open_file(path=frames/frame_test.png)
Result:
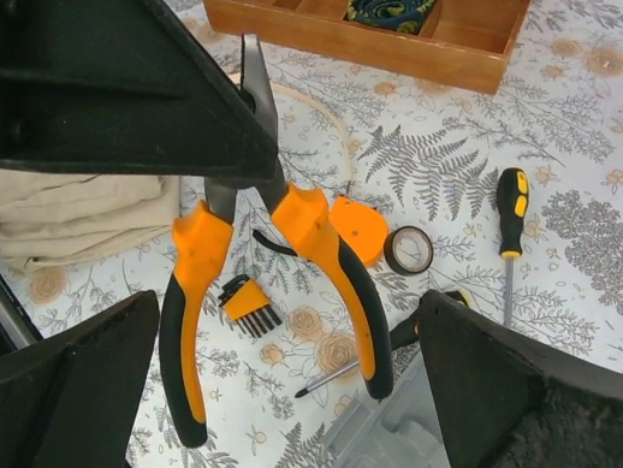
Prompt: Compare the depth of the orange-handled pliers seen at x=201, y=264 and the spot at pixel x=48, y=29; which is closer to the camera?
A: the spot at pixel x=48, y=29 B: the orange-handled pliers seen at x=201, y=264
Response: A

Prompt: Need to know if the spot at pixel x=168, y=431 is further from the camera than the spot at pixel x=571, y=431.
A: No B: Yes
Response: B

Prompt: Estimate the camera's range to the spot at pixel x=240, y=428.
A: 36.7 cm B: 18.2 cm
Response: A

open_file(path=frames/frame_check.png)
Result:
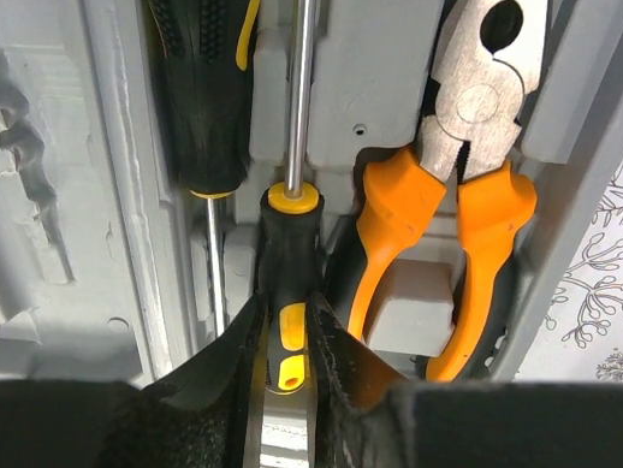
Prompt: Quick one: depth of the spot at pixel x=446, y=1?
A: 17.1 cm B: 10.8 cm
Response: B

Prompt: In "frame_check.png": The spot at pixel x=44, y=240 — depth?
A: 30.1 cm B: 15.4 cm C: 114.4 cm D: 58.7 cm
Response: B

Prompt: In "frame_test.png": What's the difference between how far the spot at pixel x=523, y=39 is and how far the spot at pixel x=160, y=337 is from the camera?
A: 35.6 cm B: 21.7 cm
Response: A

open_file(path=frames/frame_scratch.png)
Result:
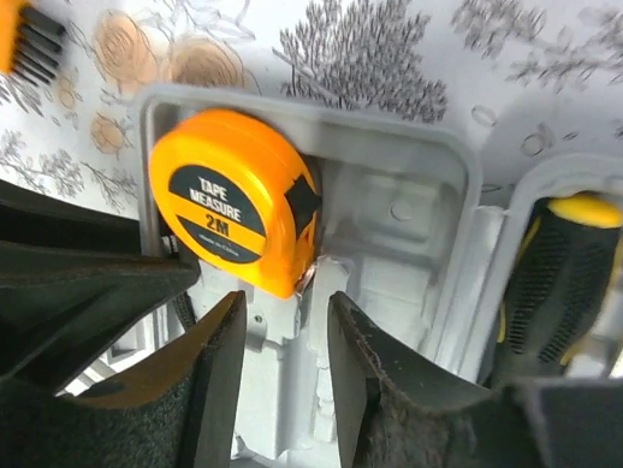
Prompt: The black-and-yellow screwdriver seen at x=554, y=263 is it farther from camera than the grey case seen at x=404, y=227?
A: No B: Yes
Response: A

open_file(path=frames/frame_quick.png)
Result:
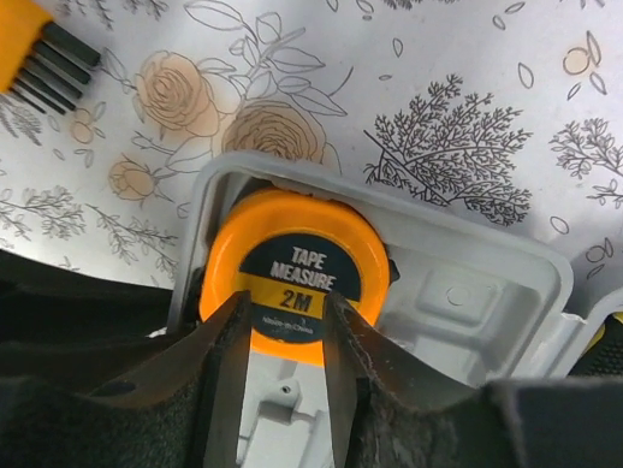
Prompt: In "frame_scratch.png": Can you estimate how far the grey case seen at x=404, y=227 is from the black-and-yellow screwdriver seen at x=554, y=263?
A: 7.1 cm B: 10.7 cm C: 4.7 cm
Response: C

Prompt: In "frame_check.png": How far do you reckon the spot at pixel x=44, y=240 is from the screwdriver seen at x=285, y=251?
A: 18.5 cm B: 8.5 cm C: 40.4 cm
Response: B

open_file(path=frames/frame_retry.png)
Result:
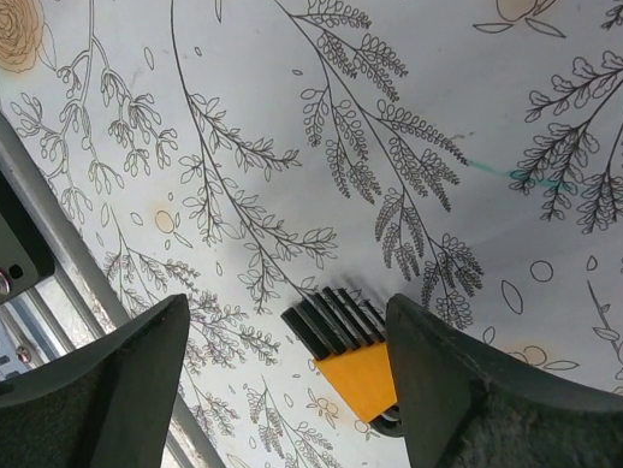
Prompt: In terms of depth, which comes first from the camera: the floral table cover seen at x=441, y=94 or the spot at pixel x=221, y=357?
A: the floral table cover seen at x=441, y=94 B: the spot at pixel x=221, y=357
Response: A

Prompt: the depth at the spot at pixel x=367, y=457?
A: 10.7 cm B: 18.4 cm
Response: B

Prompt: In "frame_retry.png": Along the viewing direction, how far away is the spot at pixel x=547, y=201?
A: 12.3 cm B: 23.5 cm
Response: A

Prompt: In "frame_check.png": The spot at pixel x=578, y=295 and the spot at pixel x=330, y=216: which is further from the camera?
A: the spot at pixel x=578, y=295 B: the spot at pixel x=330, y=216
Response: A

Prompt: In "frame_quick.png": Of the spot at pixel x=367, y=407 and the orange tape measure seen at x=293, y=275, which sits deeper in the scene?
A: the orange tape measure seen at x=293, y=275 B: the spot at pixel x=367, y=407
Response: A

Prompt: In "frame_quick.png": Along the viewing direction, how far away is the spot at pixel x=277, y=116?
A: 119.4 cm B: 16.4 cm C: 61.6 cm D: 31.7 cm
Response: B

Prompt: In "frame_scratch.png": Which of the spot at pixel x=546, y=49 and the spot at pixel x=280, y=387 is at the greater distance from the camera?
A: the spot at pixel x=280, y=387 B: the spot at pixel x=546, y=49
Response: A

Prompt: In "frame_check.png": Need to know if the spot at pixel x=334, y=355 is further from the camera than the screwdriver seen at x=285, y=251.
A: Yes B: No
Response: B

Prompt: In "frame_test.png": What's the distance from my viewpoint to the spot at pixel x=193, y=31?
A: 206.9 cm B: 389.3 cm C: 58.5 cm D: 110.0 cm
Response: C

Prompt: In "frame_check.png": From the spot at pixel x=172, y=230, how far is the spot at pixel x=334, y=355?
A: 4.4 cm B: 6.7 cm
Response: B

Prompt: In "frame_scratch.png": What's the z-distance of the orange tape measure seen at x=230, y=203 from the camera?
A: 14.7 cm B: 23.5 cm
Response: A

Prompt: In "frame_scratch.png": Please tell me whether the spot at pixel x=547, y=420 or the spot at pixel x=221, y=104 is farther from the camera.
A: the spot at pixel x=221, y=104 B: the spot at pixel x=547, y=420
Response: A

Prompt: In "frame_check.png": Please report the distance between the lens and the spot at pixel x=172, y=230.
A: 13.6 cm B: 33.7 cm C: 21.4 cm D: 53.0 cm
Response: A

